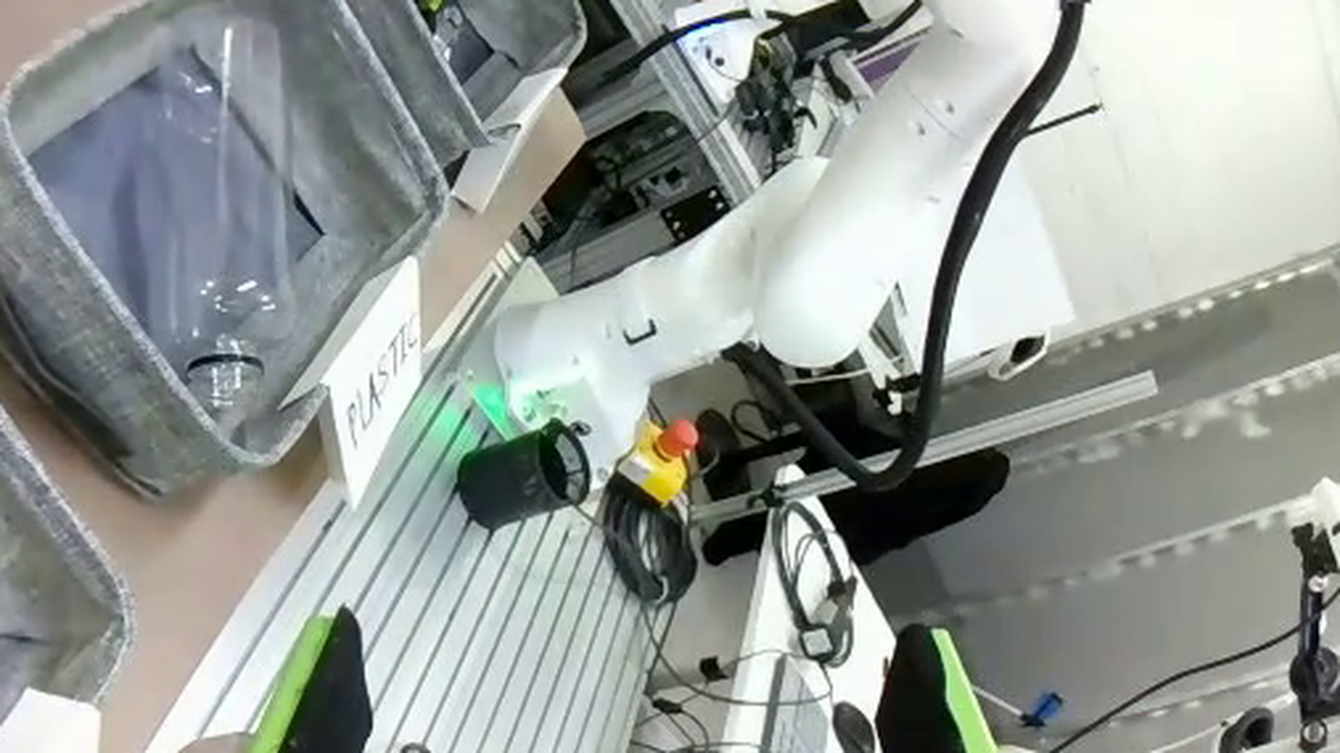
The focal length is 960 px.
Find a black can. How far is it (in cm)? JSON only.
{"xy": [516, 479], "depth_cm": 89.8}
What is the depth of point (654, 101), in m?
1.916
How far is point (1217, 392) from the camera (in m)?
3.650
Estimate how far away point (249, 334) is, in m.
0.557
